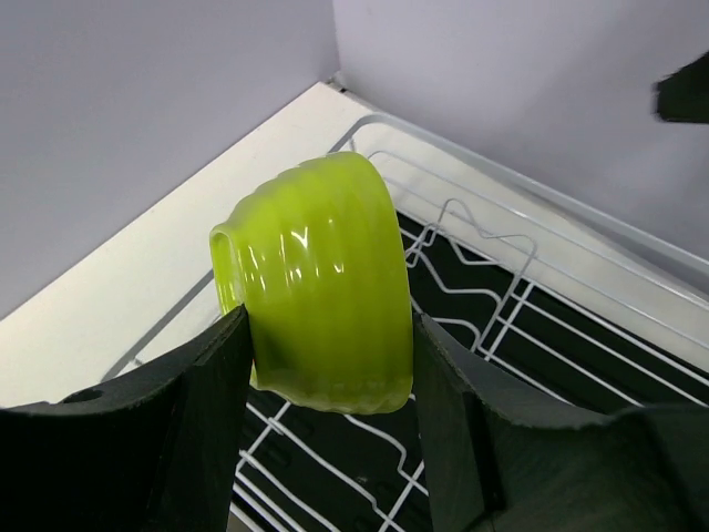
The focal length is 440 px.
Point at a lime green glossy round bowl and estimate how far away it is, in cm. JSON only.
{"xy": [308, 249], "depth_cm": 13.3}
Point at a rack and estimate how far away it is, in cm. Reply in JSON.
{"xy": [545, 302], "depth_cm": 38.2}
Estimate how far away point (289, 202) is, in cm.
13.9
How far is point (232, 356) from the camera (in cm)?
11.4
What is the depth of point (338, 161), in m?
0.149
